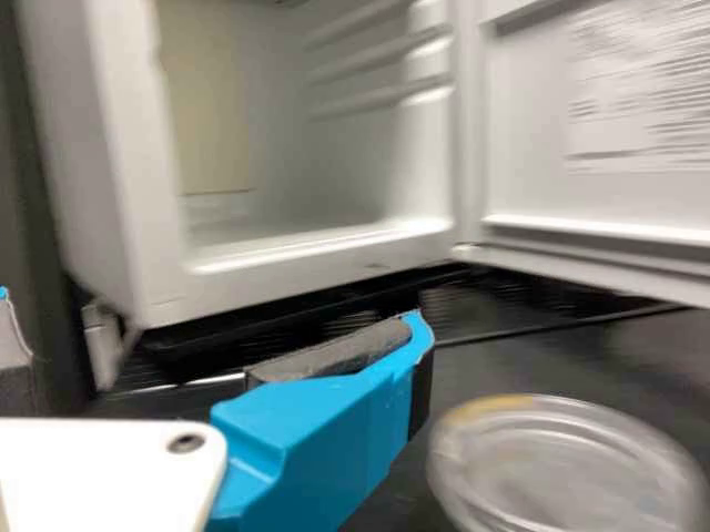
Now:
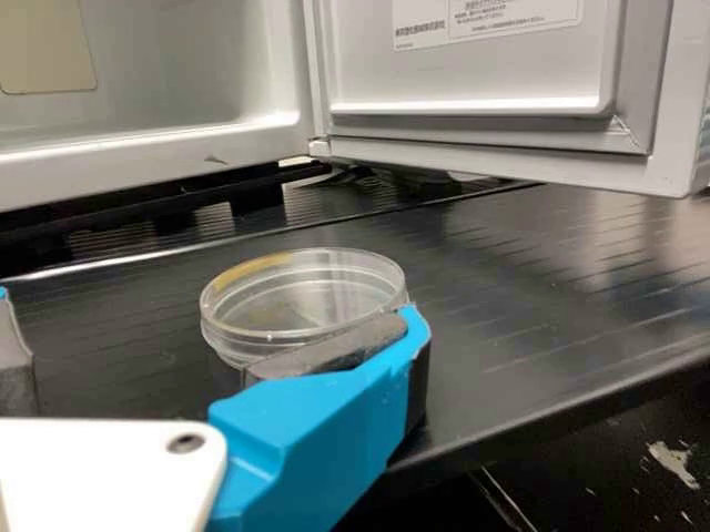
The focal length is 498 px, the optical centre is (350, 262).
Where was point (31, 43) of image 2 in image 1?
[204, 152]
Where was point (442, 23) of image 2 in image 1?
[630, 153]
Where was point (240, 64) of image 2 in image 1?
[389, 173]
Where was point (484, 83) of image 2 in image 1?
[682, 213]
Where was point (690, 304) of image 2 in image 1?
out of view
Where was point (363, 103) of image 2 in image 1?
[524, 217]
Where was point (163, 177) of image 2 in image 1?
[333, 284]
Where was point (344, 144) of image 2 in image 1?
[497, 253]
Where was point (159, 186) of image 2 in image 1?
[327, 291]
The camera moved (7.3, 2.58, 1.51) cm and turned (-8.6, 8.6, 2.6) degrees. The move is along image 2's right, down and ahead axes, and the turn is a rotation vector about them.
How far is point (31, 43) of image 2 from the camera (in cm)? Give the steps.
Same point in image 1: (204, 152)
Lens distortion: small
Corrected for the turn = (204, 152) rotated by (8.6, -8.6, -2.6) degrees = (102, 70)
Parallax in x = 102 - 31 = 71 px
Pixels from centre = 102 - 350 = -248 px
Depth = (focal length * move right - pixels from centre * move ahead) / parallax = (498 * 7.3 - (-248) * 1.51) / 71 = (3635.4 - (-374.48)) / 71 = 4009.88 / 71 = 56.5 cm
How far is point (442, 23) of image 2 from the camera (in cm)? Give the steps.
Same point in image 1: (630, 153)
Lens distortion: small
Corrected for the turn = (630, 153) rotated by (8.6, -8.6, -2.6) degrees = (542, 71)
Parallax in x = 542 - 442 = 100 px
Pixels from centre = 542 - 350 = 192 px
Depth = (focal length * move right - pixels from centre * move ahead) / parallax = (498 * 7.3 - 192 * 1.51) / 100 = (3635.4 - 289.92) / 100 = 3345.48 / 100 = 33.5 cm
